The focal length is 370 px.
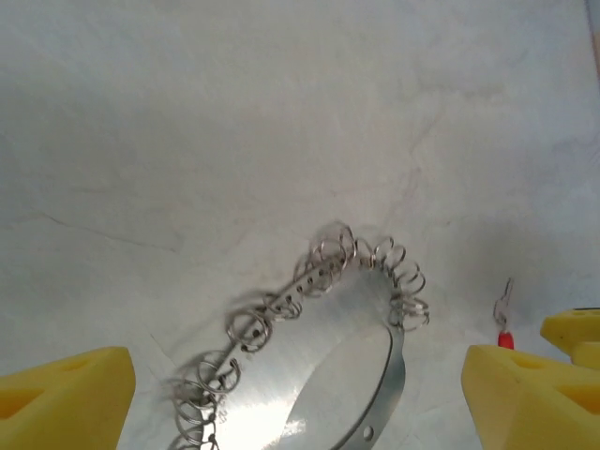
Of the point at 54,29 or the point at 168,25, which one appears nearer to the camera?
the point at 54,29

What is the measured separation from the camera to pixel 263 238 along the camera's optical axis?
0.22 metres

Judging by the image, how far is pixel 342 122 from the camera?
26.5 centimetres

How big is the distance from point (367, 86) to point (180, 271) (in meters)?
0.20

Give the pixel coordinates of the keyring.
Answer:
(505, 339)

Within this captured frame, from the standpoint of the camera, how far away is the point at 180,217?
19.2 cm

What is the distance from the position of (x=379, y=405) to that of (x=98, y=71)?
259 mm

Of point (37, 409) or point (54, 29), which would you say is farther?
point (54, 29)

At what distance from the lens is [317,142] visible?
0.818 feet

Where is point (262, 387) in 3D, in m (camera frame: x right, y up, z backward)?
(-0.018, -0.089, -0.203)

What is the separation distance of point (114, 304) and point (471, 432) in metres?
0.29

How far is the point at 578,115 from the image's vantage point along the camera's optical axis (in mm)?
524

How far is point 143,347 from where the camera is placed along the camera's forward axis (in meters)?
0.17

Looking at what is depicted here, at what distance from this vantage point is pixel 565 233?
1.459 feet

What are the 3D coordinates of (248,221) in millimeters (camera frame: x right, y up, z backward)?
(-26, 3, -213)

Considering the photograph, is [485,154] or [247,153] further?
[485,154]

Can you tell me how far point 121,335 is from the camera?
0.555ft

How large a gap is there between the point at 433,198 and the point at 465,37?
19.5 cm
